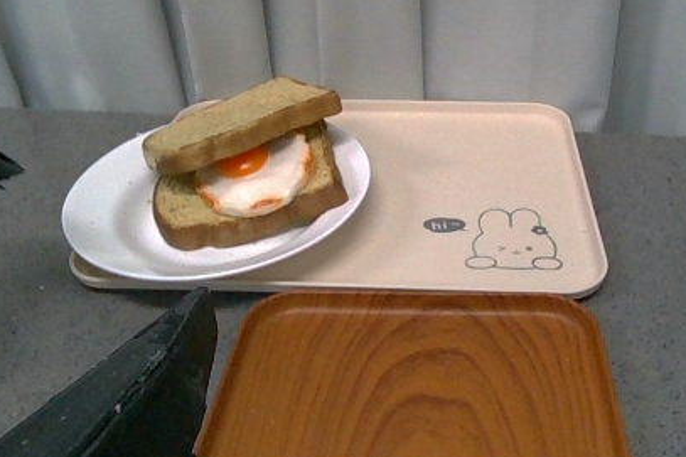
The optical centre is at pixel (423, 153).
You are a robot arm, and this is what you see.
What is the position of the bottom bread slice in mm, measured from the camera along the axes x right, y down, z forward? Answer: (-165, 51, 472)
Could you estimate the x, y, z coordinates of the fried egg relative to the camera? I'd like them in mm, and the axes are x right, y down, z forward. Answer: (-121, 20, 497)
